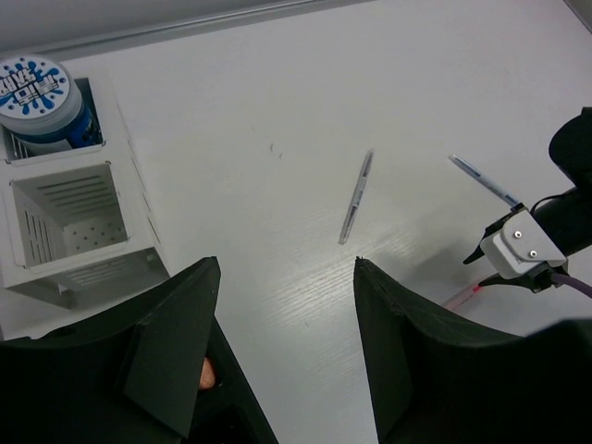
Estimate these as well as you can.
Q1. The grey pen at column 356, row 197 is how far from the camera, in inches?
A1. About 19.4 in

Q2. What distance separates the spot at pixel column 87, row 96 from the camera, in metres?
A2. About 0.339 m

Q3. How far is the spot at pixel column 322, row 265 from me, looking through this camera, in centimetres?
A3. About 45.3 cm

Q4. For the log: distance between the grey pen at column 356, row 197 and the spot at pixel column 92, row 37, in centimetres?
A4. About 44.8 cm

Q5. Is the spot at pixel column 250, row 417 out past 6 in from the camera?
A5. Yes

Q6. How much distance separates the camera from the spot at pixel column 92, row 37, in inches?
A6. About 20.6 in

